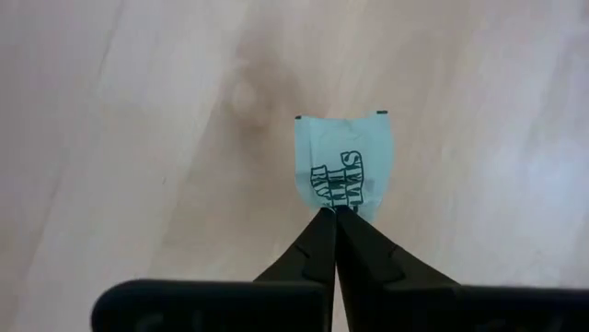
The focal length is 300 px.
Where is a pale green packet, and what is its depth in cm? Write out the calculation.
Pixel: (344, 146)
Edge pixels: (295, 167), (391, 165)
Apparent span = sqrt((391 - 295)^2 + (167 - 165)^2) = 96 px
True span ≈ 3.4 cm
Distance = focal length * true span / apparent span = 300 * 3.4 / 96 = 10.6 cm
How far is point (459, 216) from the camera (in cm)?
14.9
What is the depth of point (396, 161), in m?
0.144
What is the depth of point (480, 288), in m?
0.034
